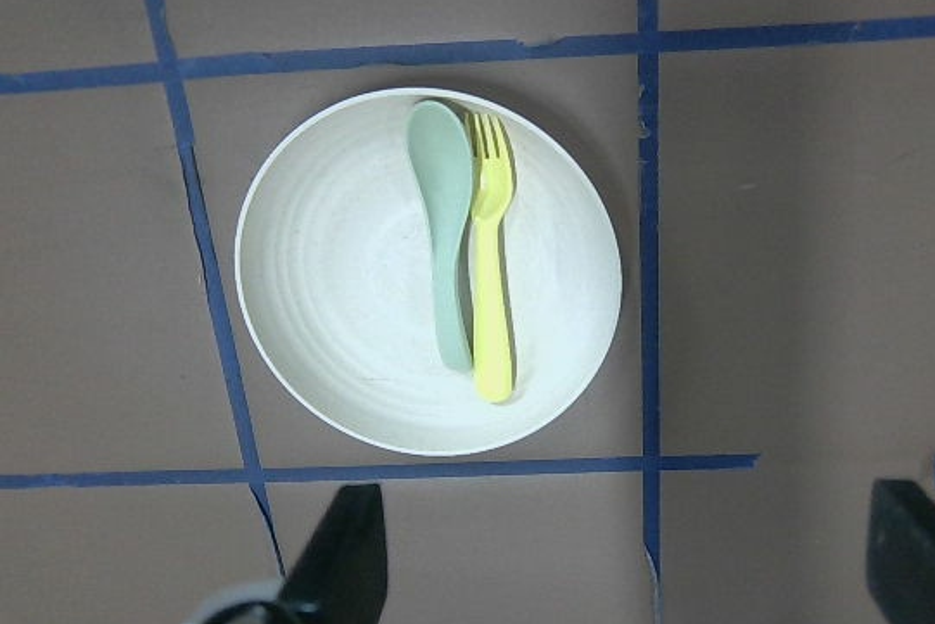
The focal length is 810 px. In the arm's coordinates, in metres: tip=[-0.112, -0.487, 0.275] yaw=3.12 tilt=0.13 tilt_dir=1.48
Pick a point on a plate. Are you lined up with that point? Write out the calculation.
Plate: at (332, 242)
Going straight down, the gripper lands at: (605, 209)
Error right in the image ≈ -0.147 m
Error up in the image ≈ -0.021 m
Image right, in the arm's axes = (cos(yaw), sin(yaw)) = (cos(3.12), sin(3.12)) = (-1.000, 0.022)
Image up, in the arm's axes = (-sin(yaw), cos(yaw)) = (-0.022, -1.000)
Move = error right × image right + error up × image up = -0.147 × (-1.000, 0.022) + (-0.021) × (-0.022, -1.000) = (0.147, 0.018) m
Goal = tip + move = (-0.112, -0.487) + (0.147, 0.018) = (0.035, -0.469) m
Distance to move = √(0.147² + 0.018²) = 0.148 m
Lined up (within 0.02 m)? 0.148 ≥ 0.02, so no
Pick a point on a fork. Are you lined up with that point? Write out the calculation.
Fork: at (493, 367)
Going straight down, the gripper lands at: (605, 209)
Error right in the image ≈ -0.061 m
Error up in the image ≈ -0.087 m
Image right, in the arm's axes = (cos(yaw), sin(yaw)) = (cos(3.12), sin(3.12)) = (-1.000, 0.022)
Image up, in the arm's axes = (-sin(yaw), cos(yaw)) = (-0.022, -1.000)
Move = error right × image right + error up × image up = -0.061 × (-1.000, 0.022) + (-0.087) × (-0.022, -1.000) = (0.063, 0.086) m
Goal = tip + move = (-0.112, -0.487) + (0.063, 0.086) = (-0.049, -0.401) m
Distance to move = √(0.063² + 0.086²) = 0.107 m
Lined up (within 0.02 m)? 0.107 ≥ 0.02, so no
